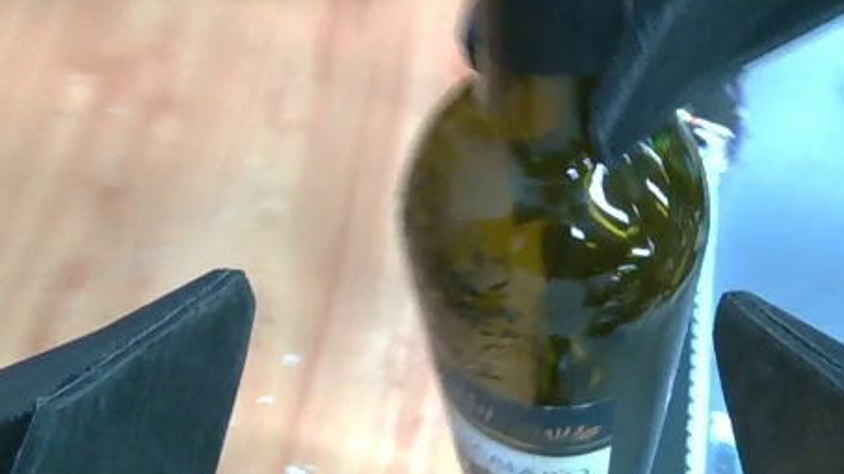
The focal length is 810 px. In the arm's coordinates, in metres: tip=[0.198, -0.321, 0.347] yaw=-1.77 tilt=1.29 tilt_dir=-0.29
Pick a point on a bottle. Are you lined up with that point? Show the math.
Bottle: pixel (553, 235)
Where the gripper would land if lowered vertically: (433, 333)
Offset right in the image: about 0.015 m
Offset up in the image: about 0.014 m
Image right, in the arm's axes = (cos(yaw), sin(yaw)) = (cos(-1.77), sin(-1.77)) = (-0.198, -0.980)
Image up, in the arm's axes = (-sin(yaw), cos(yaw)) = (0.980, -0.198)
Move = offset right * image right + offset up * image up = 0.015 * (-0.198, -0.980) + 0.014 * (0.980, -0.198) = (0.011, -0.017) m
Target = tip + move = (0.198, -0.321) + (0.011, -0.017) = (0.209, -0.338) m
Distance to move = sqrt(0.011^2 + (-0.017)^2) = 0.02025 m
Lined up (within 0.02 m)? 0.02025 >= 0.02, so no
